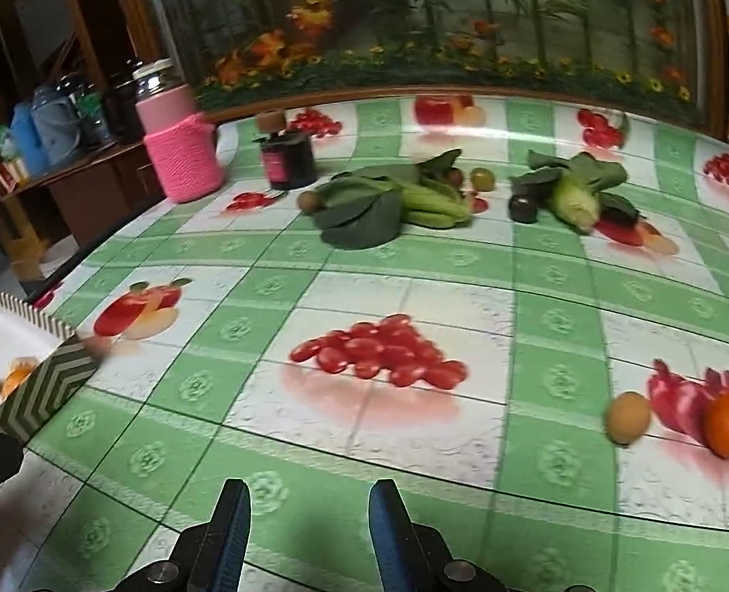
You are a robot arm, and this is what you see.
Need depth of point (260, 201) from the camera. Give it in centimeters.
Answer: 44.0
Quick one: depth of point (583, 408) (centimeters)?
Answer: 18.4
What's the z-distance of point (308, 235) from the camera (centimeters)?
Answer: 35.2
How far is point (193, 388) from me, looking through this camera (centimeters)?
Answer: 21.9
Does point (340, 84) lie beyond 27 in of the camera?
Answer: Yes.
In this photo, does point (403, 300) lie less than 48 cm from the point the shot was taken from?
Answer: Yes.
